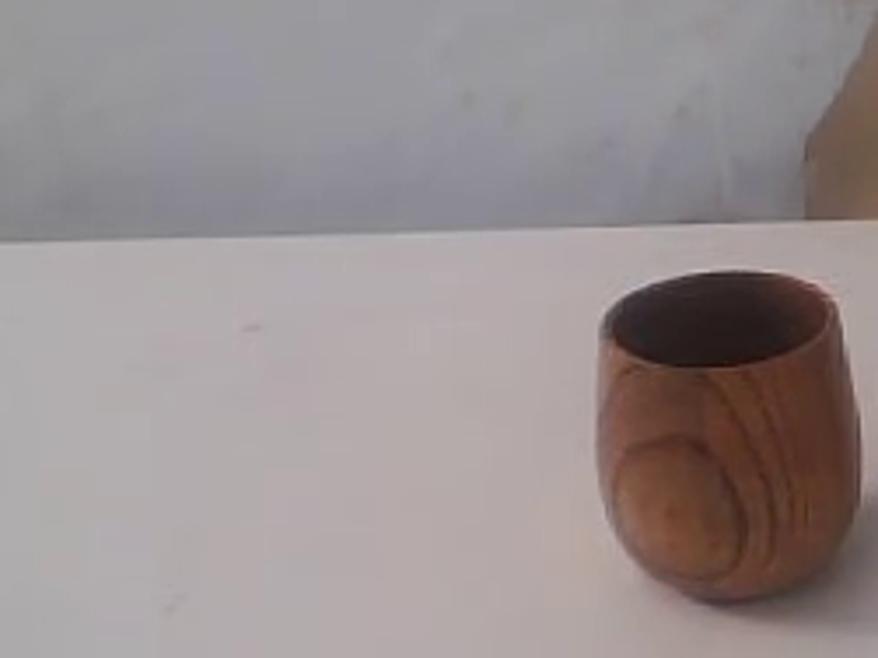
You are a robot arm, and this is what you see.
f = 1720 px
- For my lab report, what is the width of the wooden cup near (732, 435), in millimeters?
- The wooden cup near (732, 435) has a width of 69 mm.
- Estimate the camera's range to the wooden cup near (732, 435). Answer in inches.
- Along the camera's viewing axis, the wooden cup near (732, 435) is 16.9 in out.
